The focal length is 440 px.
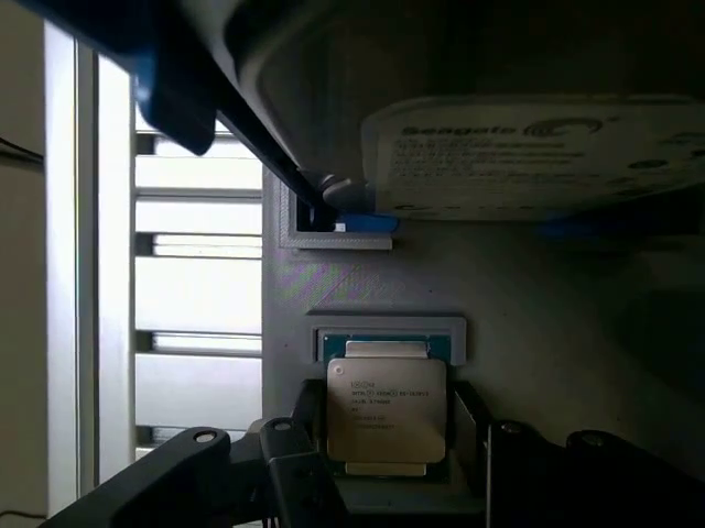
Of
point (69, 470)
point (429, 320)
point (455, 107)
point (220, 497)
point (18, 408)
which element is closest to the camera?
point (455, 107)

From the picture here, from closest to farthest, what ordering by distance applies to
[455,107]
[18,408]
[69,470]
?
[455,107] → [69,470] → [18,408]

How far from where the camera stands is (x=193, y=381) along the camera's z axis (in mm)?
173

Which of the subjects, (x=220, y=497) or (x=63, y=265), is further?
(x=63, y=265)

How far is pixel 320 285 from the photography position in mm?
163

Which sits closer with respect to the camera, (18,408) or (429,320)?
(429,320)

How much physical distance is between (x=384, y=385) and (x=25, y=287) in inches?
14.98

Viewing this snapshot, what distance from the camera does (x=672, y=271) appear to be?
0.512 feet

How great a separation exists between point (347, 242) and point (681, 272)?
0.125m

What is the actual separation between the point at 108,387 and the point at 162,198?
8.1cm

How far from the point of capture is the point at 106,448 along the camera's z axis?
17.7 centimetres

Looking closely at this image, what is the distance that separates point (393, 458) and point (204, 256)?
0.104 m

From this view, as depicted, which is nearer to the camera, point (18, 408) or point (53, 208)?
point (53, 208)

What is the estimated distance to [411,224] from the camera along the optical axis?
16.1 cm

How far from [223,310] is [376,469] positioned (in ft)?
0.270

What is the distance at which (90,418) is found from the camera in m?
0.177

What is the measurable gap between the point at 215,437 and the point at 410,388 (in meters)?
0.070

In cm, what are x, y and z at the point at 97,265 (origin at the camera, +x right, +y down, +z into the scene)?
(-10.4, -0.1, 17.5)

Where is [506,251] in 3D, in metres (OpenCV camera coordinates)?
(0.057, -0.007, 0.159)

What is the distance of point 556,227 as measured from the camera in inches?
5.98

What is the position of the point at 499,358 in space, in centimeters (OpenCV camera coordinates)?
(5.5, 3.3, 16.1)

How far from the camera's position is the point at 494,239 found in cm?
16.0

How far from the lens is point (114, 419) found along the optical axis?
176 millimetres
